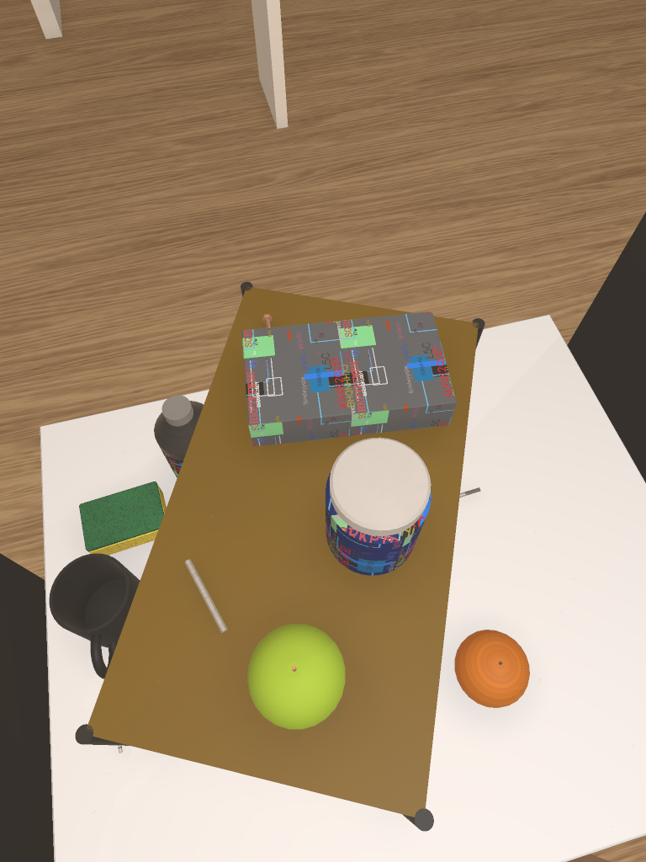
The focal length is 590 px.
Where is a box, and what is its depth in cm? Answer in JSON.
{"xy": [346, 379], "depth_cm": 49.4}
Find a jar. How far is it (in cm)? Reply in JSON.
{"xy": [376, 505], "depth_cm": 37.0}
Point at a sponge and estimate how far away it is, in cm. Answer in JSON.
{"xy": [123, 518], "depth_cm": 65.6}
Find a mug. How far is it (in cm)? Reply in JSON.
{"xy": [94, 602], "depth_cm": 64.1}
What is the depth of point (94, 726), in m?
0.405
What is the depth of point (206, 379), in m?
1.722
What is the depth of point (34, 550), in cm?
147.7
